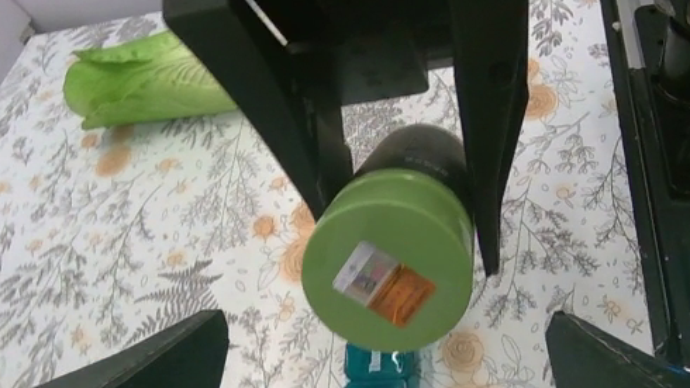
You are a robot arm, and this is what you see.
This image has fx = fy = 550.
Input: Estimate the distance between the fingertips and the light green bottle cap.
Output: 1.4 centimetres
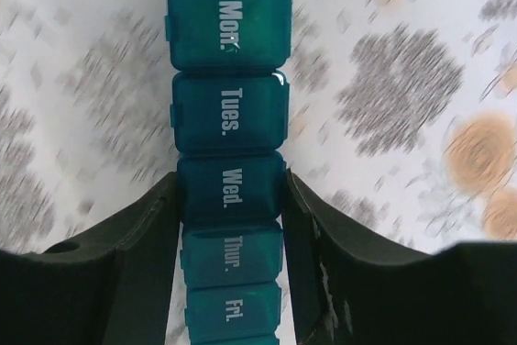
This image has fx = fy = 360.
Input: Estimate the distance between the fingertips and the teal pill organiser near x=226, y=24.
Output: 6.4 centimetres
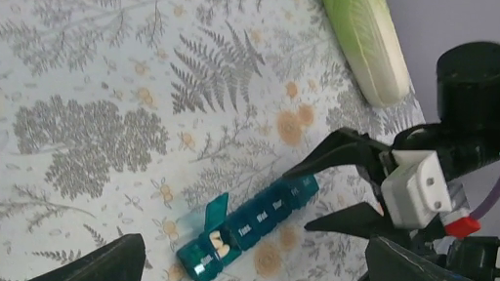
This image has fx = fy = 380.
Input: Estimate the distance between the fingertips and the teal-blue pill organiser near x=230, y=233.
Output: 23.8 centimetres
